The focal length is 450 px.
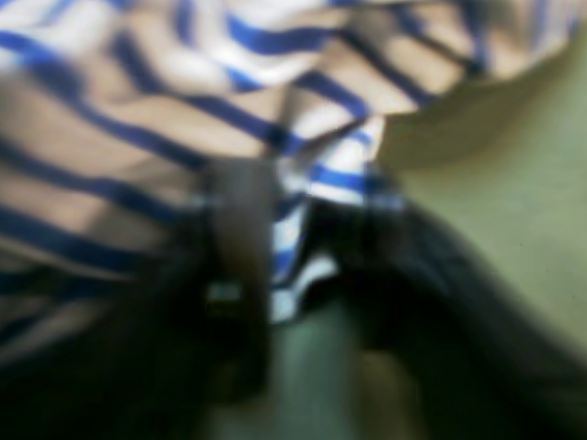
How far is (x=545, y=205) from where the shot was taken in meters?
0.12

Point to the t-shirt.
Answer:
(116,81)

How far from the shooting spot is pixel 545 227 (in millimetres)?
121

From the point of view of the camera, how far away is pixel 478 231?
0.404 ft

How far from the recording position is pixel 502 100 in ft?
0.42

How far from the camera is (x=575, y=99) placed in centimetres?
12.9

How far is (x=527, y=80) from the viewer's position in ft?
0.43
